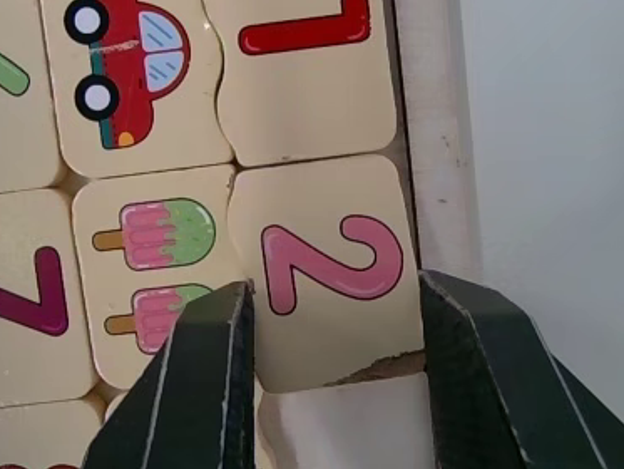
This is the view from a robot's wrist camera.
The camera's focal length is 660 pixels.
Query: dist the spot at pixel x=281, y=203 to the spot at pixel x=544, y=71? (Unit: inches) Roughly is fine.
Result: 2 inches.
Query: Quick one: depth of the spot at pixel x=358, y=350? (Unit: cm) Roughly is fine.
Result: 10 centimeters.
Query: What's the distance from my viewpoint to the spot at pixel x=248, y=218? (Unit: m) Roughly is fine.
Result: 0.10 meters.
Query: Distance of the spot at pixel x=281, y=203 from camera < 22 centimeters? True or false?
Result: True.
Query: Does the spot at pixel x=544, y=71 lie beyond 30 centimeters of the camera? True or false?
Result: False.
